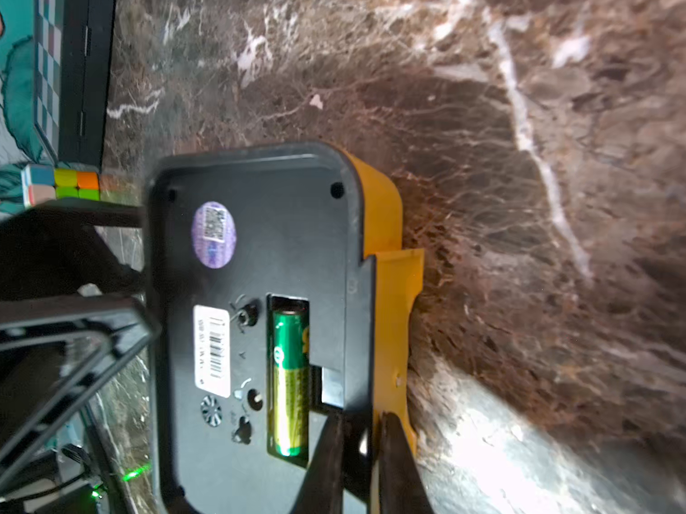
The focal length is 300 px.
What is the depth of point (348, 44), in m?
0.133
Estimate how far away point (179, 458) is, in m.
0.132
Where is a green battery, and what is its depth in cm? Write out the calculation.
Pixel: (291, 315)
Edge pixels: (272, 378), (308, 378)
Apparent size = 308 - 272 = 36 px
Actual size ≈ 1.3 cm
Distance from the camera = focal length × actual size / apparent size = 300 × 1.3 / 36 = 10.8 cm
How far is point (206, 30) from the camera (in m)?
0.200
